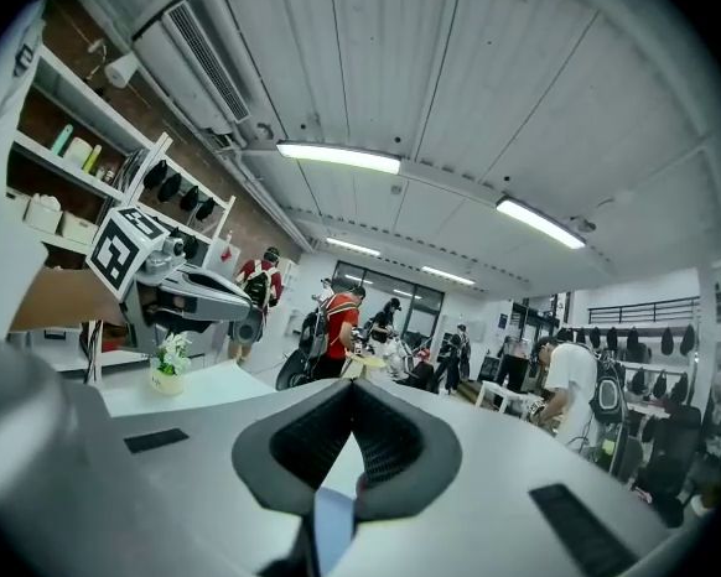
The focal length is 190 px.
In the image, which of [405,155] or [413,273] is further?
[413,273]

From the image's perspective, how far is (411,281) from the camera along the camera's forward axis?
4649mm

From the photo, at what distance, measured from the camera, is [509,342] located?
4.506 m

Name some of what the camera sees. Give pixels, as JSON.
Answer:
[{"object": "plate", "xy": [328, 530]}]

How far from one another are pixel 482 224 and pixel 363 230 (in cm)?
220.9

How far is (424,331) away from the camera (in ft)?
14.897

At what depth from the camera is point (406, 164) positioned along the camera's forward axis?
5.778 feet

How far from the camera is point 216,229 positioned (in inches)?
67.94

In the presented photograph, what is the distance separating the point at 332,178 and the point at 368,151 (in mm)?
1238

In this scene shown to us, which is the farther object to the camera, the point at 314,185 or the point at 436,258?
the point at 436,258

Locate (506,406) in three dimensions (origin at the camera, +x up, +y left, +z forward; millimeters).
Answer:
(-1548, -1917, 1884)

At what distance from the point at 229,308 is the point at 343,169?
2.593 m

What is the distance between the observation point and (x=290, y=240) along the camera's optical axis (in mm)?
4802

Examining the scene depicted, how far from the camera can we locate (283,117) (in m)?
1.505

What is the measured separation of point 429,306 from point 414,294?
1.605ft

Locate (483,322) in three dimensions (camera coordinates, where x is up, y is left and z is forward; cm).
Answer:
(-91.3, -329.5, 450.7)

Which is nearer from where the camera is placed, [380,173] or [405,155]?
[405,155]

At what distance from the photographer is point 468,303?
177.35 inches
